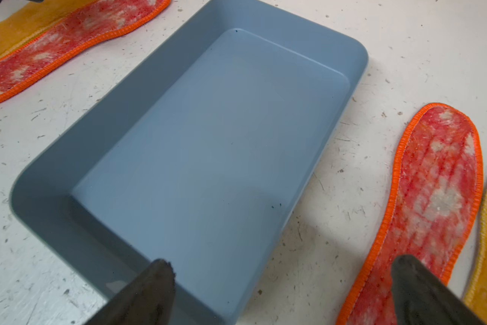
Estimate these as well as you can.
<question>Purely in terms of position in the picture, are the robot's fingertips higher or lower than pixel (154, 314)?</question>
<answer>higher</answer>
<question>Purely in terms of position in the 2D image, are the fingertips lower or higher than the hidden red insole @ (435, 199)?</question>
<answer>lower</answer>
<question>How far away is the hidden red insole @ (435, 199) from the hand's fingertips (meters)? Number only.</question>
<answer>0.181</answer>
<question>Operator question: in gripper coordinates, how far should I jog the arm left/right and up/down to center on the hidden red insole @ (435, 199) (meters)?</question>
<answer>right by 0.132, down by 0.059</answer>
